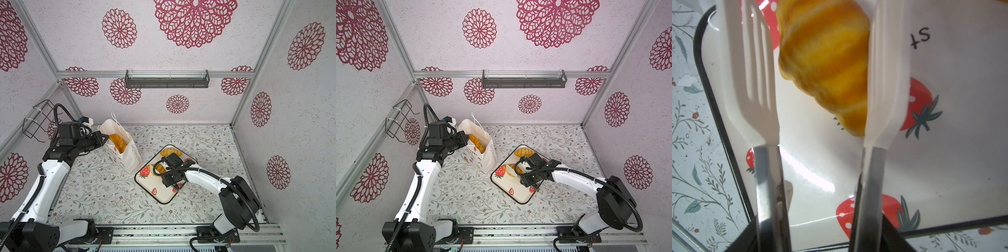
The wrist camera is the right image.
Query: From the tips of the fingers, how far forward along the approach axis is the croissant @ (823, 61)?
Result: 1.6 inches
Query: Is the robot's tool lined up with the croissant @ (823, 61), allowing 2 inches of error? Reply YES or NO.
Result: NO
